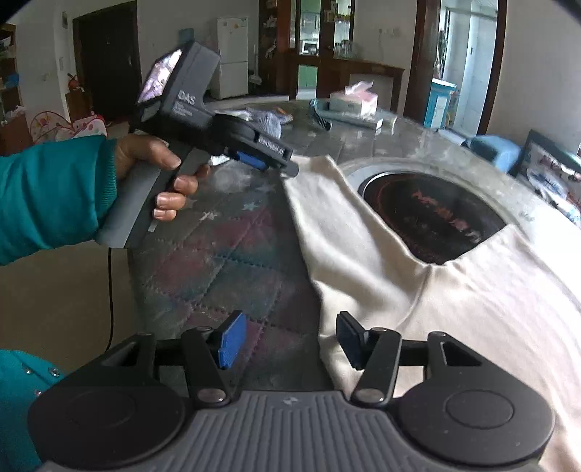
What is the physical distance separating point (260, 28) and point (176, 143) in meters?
4.481

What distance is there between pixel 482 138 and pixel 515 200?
42.56 inches

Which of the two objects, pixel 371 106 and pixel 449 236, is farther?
pixel 371 106

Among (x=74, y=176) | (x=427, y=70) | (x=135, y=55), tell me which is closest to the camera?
(x=74, y=176)

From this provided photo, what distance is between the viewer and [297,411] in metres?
0.054

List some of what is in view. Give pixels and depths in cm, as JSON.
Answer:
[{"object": "cream garment", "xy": [454, 298], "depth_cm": 19.5}]

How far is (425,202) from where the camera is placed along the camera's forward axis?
12.74 inches

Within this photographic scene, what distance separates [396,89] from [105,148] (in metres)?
2.599

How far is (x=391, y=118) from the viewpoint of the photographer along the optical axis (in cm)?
57.1

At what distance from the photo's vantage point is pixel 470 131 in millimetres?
2947

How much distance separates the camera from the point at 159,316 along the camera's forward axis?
0.182 metres

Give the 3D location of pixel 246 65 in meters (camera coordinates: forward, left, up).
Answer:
(3.271, 0.669, 2.771)

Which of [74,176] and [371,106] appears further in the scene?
[371,106]

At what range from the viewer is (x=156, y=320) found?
0.179 m

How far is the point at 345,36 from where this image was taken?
7.484 ft

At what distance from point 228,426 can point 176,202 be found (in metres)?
0.221

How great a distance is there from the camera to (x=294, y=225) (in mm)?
266

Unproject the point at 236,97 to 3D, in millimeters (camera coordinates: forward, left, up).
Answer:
(3470, 806, 2289)
